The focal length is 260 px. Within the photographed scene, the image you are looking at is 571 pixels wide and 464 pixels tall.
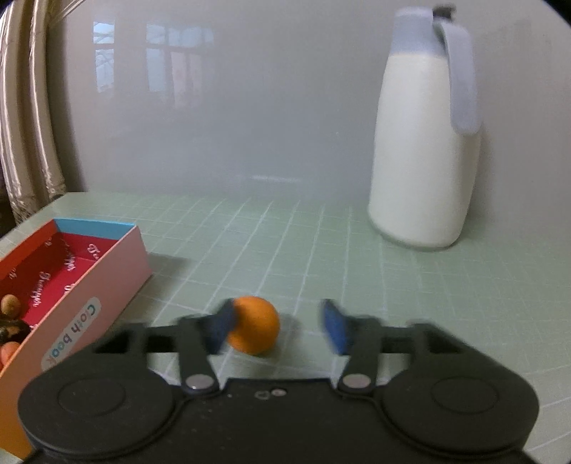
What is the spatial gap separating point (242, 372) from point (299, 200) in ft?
0.932

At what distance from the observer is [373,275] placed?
0.801ft

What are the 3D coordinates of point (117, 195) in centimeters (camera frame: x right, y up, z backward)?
(-33.7, 10.1, -46.8)

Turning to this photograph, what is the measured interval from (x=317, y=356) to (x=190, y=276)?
148 millimetres

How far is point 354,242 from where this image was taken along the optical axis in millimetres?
295

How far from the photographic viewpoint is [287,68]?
1.063 feet

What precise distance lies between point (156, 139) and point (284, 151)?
255mm

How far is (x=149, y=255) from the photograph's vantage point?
11.25 inches

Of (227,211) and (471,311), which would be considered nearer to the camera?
(471,311)

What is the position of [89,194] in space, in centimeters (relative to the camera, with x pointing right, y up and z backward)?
(-43.5, 11.3, -48.4)

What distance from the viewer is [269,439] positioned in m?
0.040

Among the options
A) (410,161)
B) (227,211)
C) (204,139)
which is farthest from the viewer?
(204,139)

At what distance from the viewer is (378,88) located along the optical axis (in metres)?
0.303

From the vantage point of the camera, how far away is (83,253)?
0.266m

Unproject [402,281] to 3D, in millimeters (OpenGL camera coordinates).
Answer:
(118, -36, -235)

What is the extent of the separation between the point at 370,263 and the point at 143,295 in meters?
0.230

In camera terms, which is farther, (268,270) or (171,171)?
(171,171)

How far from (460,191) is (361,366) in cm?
25.5

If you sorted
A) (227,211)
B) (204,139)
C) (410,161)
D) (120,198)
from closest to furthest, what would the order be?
(410,161) → (227,211) → (204,139) → (120,198)

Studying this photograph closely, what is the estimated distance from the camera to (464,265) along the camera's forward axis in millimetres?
246

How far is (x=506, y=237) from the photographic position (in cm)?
28.8

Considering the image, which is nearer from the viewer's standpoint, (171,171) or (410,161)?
(410,161)

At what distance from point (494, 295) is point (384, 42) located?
34.3 cm
